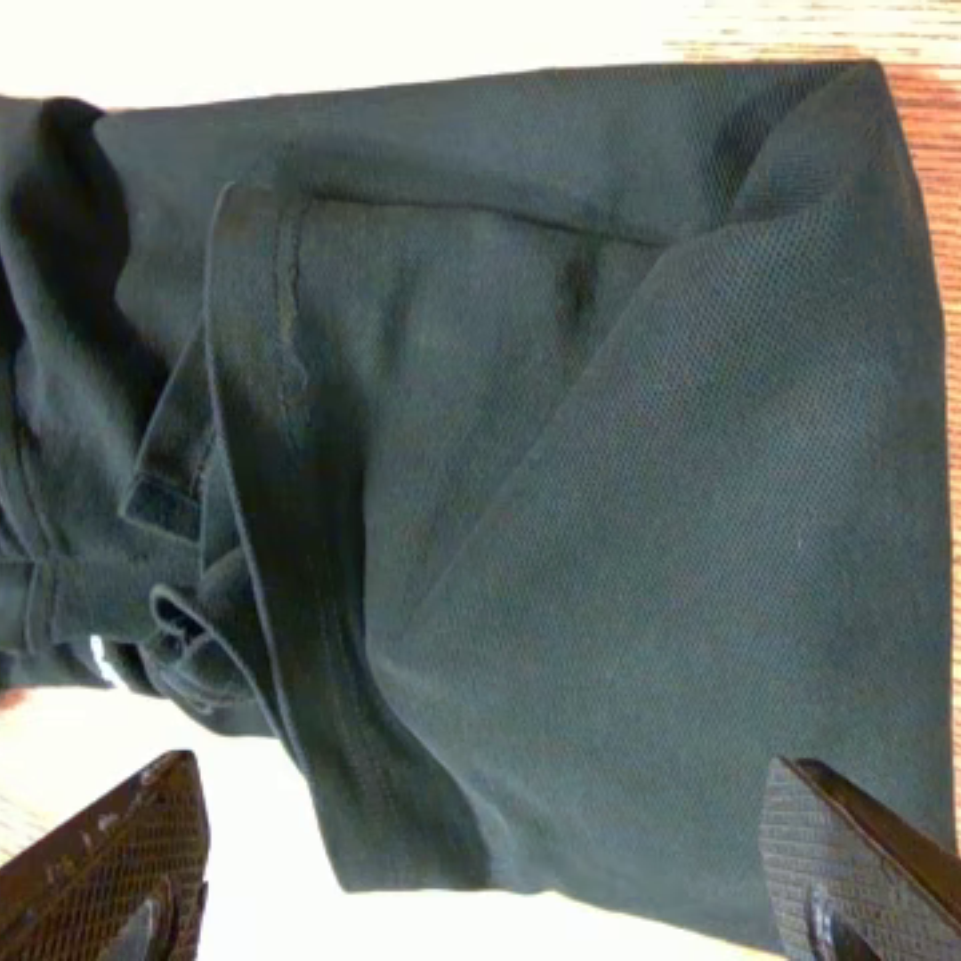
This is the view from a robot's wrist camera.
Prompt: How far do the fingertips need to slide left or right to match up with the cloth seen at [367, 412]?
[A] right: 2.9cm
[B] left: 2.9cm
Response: B

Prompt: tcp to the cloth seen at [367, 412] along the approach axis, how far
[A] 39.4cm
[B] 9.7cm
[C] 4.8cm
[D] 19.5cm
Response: B

